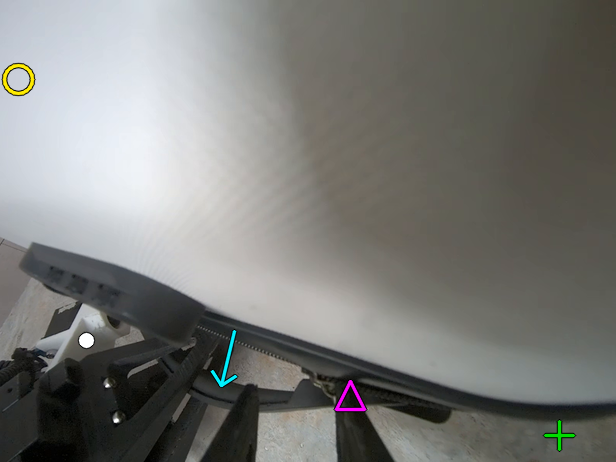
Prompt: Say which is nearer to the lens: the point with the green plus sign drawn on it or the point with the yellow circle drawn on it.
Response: Between the point with the yellow circle drawn on it and the point with the green plus sign drawn on it, the nearer to the camera turns out to be the point with the yellow circle drawn on it.

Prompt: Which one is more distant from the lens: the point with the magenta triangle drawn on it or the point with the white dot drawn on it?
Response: Of the two, the point with the magenta triangle drawn on it and the point with the white dot drawn on it, the farther is the point with the white dot drawn on it.

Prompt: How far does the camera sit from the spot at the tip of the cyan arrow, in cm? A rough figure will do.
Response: The estimated depth of the spot at the tip of the cyan arrow from the camera is 15 cm.

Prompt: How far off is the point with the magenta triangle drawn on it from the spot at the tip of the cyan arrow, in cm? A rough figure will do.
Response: The estimated distance from the point with the magenta triangle drawn on it to the spot at the tip of the cyan arrow is 10 cm.

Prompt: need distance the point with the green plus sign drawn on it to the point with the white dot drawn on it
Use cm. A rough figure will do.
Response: The actual distance between the point with the green plus sign drawn on it and the point with the white dot drawn on it is close to 30 cm.

